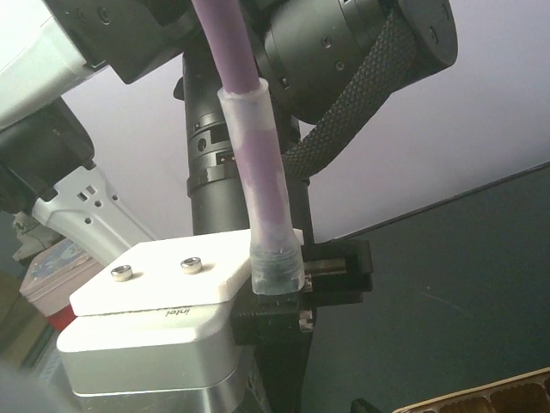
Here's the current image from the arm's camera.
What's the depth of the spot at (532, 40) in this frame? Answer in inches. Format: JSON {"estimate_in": 22.0}
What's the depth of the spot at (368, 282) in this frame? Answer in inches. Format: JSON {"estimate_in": 5.2}
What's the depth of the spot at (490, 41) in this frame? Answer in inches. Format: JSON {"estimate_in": 22.0}
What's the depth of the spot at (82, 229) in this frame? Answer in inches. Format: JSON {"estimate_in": 13.1}
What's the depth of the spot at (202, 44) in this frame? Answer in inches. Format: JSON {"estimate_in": 6.7}
